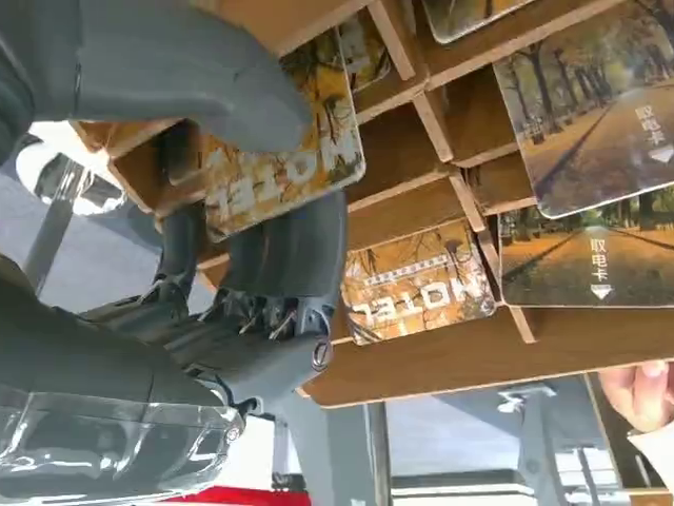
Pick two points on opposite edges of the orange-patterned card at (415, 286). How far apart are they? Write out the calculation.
True size ≈ 3.5 cm
Endpoints: (403, 238), (427, 329)
Size in the image = √((427 - 403)² + (329 - 238)²) = 94 px
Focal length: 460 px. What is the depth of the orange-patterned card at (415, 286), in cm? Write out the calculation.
Distance from the camera = focal length · true size / size in the image = 460 · 3.5 / 94 = 17.1 cm
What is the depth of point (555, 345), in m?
0.171
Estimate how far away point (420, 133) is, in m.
0.152
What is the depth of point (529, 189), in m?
0.127
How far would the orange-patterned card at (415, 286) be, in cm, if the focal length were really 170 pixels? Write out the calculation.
Distance from the camera = focal length · true size / size in the image = 170 · 3.5 / 94 = 6.3 cm
